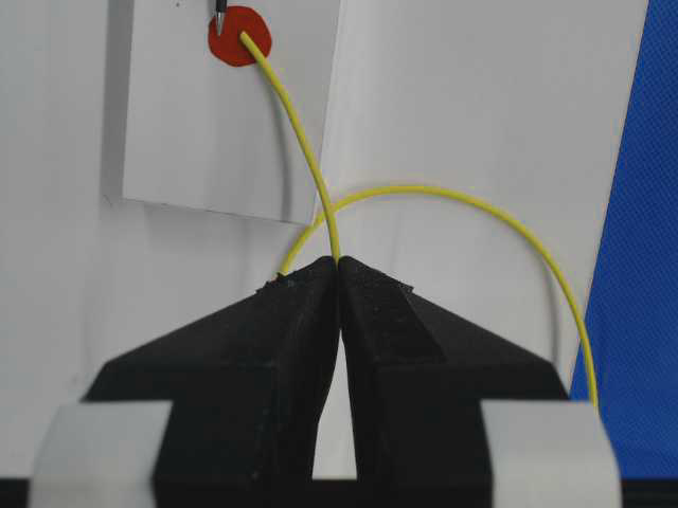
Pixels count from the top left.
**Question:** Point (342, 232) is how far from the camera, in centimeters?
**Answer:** Approximately 21.2 cm.

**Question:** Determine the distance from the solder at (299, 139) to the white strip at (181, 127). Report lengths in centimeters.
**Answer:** Just about 3.3 cm.

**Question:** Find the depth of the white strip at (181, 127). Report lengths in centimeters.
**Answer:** 18.4 cm from the camera.

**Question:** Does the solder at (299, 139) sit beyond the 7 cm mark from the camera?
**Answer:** Yes

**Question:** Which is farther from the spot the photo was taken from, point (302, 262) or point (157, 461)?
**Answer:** Point (302, 262) is the farther one.

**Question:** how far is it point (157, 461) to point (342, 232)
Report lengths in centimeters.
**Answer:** Roughly 15.3 cm in a straight line.

